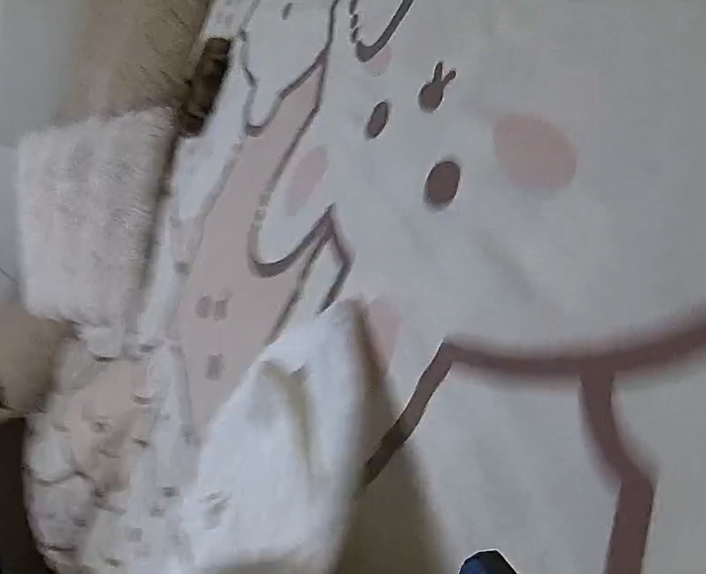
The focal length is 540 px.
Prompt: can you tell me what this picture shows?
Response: it's a slightly blurry close-up of pale fabric printed with cartoon animal faces with pink cheeks, with a bunched-up white cloth and a fluffy white item on the left.

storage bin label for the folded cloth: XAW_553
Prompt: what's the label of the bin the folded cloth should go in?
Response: the bin label is XAW_553.

Prompt: Depth of the spot at (119,225) from the viewer? (Unit: metres) Round it.
Response: roughly 0.82 metres

Prompt: Quick one: the spot at (579,508) or the point seen at (271,481), which is farther out from the camera?
Response: the point seen at (271,481)

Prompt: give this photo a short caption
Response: pale fabric with cute cartoon faces

Prompt: Give me the range from the camera to the spot at (353,221). (Unit: metres) Round it.
Response: roughly 0.30 metres

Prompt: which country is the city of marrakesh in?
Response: marrakesh is in morocco.

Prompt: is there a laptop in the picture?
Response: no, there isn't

Prompt: Between the spot at (599,402) and the point seen at (271,481), what's the distance? (Unit: metres) Round it.
Response: roughly 0.22 metres

